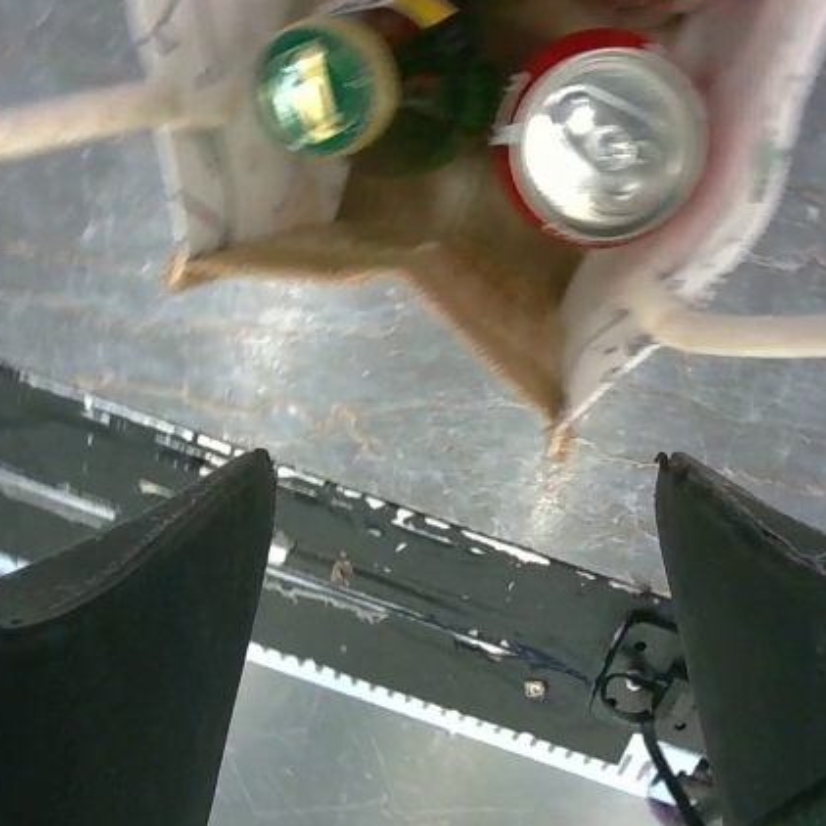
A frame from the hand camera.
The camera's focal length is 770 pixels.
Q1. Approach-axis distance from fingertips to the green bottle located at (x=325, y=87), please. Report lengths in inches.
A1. roughly 2.5 in

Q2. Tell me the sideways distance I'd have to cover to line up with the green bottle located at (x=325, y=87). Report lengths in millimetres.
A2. left 27 mm

